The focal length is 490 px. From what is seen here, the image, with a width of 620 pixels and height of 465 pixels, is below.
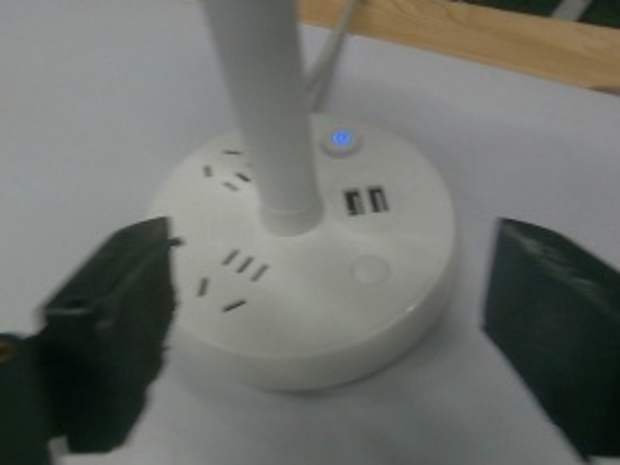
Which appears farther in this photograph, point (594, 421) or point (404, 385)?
point (404, 385)

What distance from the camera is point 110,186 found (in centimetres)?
23.7

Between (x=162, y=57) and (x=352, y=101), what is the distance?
0.136 meters

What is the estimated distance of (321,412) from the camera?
0.161 meters

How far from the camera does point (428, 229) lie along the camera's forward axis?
0.550ft

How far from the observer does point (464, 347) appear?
0.561ft

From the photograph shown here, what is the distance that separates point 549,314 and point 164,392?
0.133 metres

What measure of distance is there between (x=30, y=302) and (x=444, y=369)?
16.6cm

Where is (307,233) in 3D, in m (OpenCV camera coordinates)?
(-0.001, 0.000, 0.170)

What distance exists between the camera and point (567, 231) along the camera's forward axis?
0.199 m

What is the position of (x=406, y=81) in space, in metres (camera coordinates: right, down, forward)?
(0.052, -0.083, 0.270)

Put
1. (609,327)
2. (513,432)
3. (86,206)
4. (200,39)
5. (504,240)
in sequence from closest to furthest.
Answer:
(609,327) < (504,240) < (513,432) < (86,206) < (200,39)

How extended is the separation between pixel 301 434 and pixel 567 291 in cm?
10.6

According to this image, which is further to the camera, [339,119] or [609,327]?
[339,119]

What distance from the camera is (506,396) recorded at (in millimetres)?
160

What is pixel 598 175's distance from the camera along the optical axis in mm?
216

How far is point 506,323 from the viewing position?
0.301 ft

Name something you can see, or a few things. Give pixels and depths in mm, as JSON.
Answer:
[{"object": "stem", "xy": [256, 81], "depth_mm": 122}, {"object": "lit blue button", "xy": [341, 137], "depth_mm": 197}]
